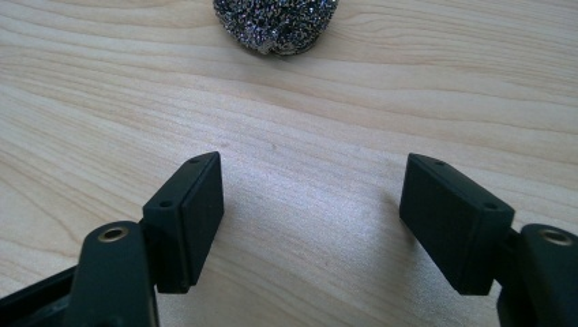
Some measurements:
Give me the range from the camera to the spot at x=70, y=158.
Answer: 11.5 cm
What's the front-to-back distance from the spot at x=443, y=175 to the spot at x=340, y=18, relative to the camera?
Answer: 7.9 cm
Who's farther from the camera here, the steel scourer @ x=277, y=22 or the spot at x=462, y=17?
Answer: the spot at x=462, y=17
depth of the spot at x=281, y=180
Answer: 11.1 cm
Find the distance between the spot at x=218, y=138 and the camera.
Answer: 12.0 cm
